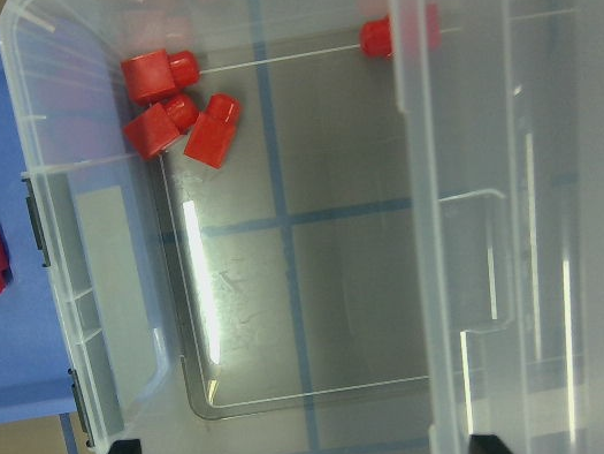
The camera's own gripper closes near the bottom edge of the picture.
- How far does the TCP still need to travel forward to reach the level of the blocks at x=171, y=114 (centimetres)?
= 27.7
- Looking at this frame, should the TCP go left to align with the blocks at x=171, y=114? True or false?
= true
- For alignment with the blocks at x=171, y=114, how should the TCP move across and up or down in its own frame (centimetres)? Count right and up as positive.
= [-8.5, 13.9]
